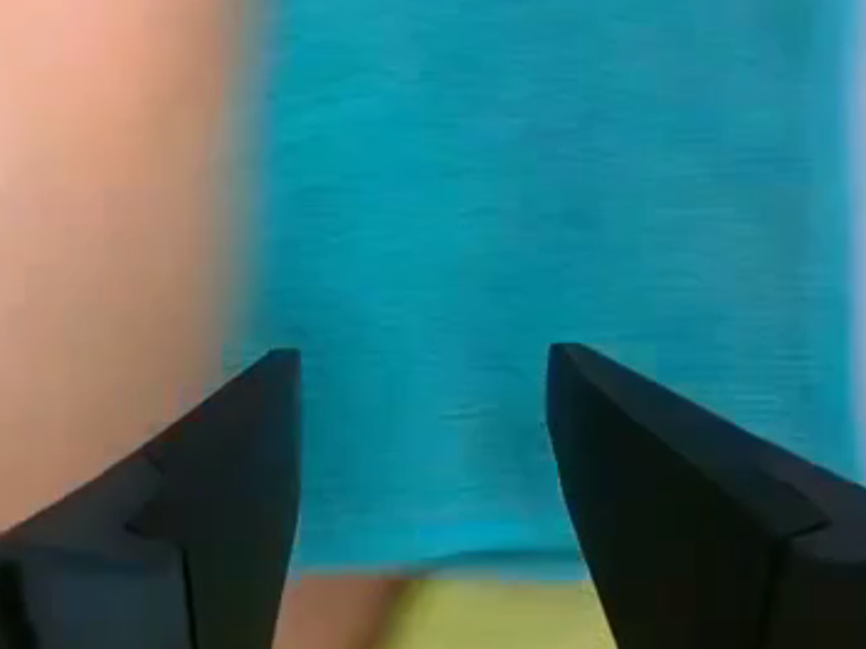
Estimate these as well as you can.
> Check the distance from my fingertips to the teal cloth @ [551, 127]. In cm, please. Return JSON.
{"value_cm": 7.5}
